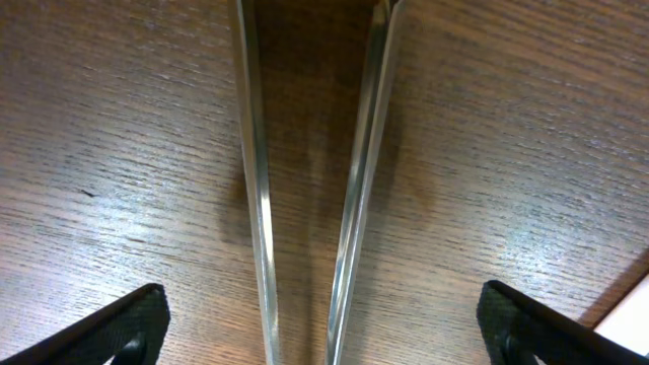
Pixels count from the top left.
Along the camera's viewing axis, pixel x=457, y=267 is 11.6 cm out.
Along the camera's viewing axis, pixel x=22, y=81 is 9.0 cm out.
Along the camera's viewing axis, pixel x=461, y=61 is 8.6 cm out.
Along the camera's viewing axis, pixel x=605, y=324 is 12.4 cm out.
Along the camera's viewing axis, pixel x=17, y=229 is 11.2 cm out.
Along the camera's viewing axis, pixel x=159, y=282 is 12.1 cm out.
